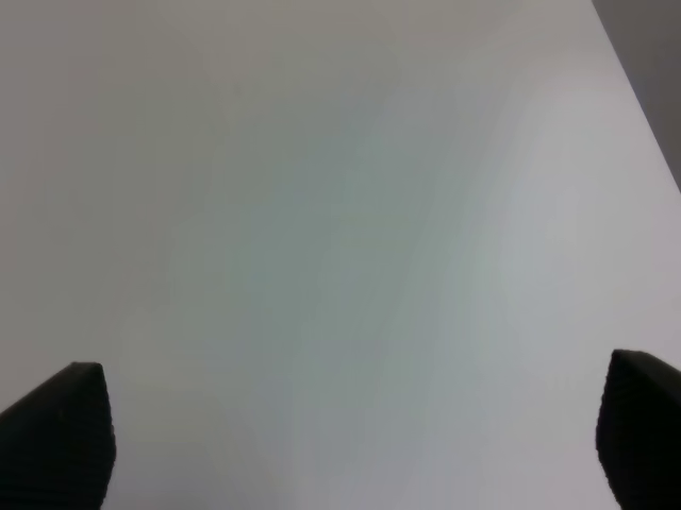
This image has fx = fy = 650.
pixel (605,86) depth (from camera) - 510 mm
viewer distance to pixel (401,355) - 357 mm
viewer distance to pixel (119,77) - 448 mm
pixel (592,228) depth - 423 mm
